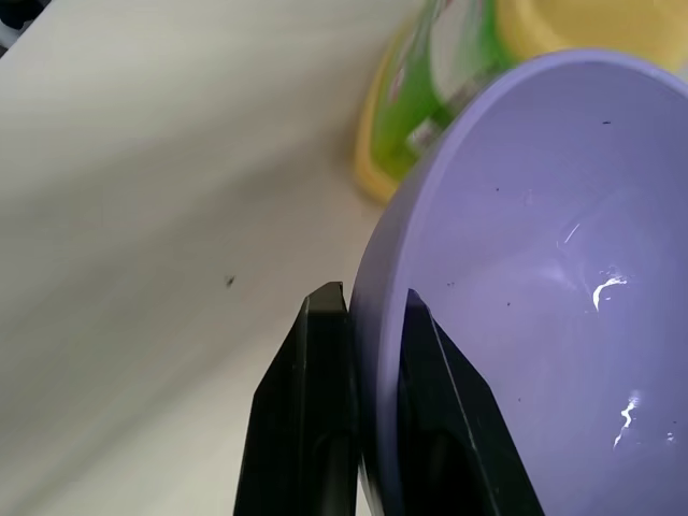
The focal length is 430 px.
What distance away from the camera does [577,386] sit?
142mm

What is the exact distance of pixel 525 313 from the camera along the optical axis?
13.7 cm

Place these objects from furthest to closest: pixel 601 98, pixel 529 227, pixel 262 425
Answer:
pixel 529 227, pixel 601 98, pixel 262 425

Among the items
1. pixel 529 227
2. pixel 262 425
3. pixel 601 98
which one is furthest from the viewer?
pixel 529 227

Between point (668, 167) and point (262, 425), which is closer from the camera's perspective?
point (262, 425)

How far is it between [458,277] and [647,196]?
0.216 feet

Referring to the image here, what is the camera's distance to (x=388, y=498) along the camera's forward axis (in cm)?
6.2

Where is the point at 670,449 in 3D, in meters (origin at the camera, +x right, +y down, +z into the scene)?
(0.111, 0.064, 0.139)

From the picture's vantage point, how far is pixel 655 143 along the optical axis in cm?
11.5

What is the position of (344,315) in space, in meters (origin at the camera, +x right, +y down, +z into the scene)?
(0.001, 0.010, 0.072)

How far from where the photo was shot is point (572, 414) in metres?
0.140

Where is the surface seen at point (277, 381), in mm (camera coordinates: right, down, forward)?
(-9, 19, 64)

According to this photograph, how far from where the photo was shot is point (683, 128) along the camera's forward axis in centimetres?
10.6

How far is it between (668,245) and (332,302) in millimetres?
127

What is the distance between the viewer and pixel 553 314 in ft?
0.459

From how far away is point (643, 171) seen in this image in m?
0.126

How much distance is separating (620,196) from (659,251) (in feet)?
0.083

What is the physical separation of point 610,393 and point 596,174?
0.075 m

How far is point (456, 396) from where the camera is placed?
6.1 cm

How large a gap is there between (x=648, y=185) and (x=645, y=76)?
5.1 cm

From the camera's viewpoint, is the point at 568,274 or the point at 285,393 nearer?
the point at 285,393

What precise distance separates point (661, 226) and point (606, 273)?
2.2cm

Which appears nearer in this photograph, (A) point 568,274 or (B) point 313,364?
(B) point 313,364
